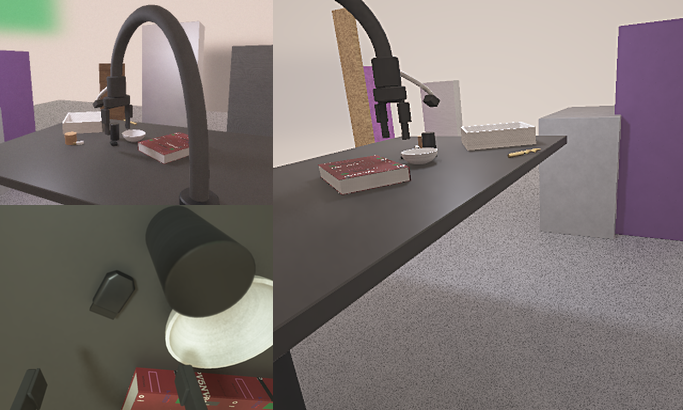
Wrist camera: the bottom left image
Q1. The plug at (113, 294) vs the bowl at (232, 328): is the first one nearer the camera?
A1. Yes.

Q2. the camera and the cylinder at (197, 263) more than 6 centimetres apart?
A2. Yes.

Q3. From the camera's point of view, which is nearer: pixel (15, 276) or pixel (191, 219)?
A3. Pixel (191, 219).

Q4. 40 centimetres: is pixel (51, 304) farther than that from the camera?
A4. No.

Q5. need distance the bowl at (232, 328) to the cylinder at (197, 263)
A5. 14.2 centimetres.

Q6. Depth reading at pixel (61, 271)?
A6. 15.3 centimetres.

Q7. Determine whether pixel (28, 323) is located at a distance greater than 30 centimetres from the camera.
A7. No.

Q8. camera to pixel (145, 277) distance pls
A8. 16.4 centimetres.

